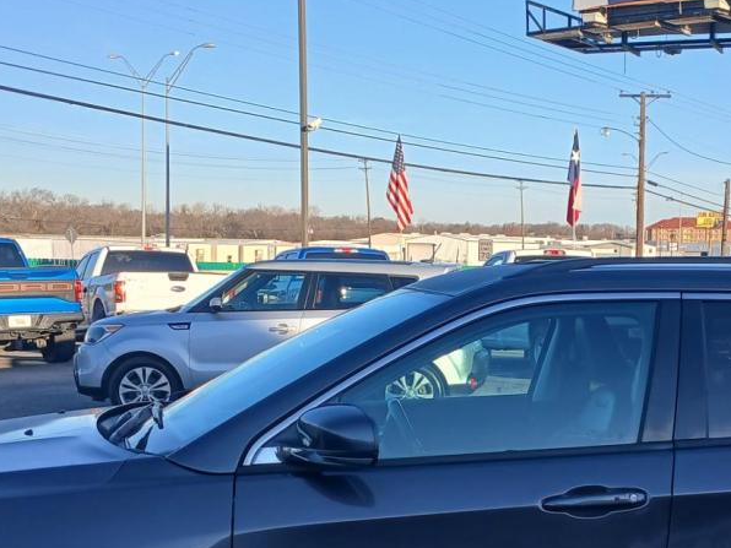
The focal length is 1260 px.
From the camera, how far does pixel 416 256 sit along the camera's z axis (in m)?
51.5

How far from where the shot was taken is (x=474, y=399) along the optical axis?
3692 mm

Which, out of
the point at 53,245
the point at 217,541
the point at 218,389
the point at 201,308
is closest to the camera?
the point at 217,541

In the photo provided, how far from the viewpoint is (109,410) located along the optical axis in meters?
4.81

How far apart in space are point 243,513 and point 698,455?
1.28 meters

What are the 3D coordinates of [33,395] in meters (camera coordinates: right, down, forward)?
(-4.01, 1.51, 15.94)

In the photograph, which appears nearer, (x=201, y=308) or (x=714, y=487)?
(x=714, y=487)

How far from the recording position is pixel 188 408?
402 centimetres

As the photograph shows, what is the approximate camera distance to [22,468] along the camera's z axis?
3556 millimetres

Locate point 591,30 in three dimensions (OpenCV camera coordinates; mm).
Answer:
(6340, -6786, 35189)

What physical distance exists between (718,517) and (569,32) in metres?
33.6

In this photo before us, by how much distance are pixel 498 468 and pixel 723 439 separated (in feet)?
2.18

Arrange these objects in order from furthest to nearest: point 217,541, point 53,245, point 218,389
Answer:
point 53,245, point 218,389, point 217,541

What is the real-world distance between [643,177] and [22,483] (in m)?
54.0

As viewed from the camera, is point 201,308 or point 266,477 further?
point 201,308

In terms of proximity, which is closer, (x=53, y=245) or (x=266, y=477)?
(x=266, y=477)

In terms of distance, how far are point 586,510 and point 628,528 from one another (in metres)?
0.13

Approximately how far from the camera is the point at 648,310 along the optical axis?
3696 mm

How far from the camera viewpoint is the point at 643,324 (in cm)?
368

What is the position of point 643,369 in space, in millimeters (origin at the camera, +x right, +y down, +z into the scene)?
(813, 279, 3611)

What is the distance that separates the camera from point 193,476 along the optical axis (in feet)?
11.3

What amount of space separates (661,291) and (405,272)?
9748 millimetres

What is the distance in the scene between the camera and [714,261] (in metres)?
4.02
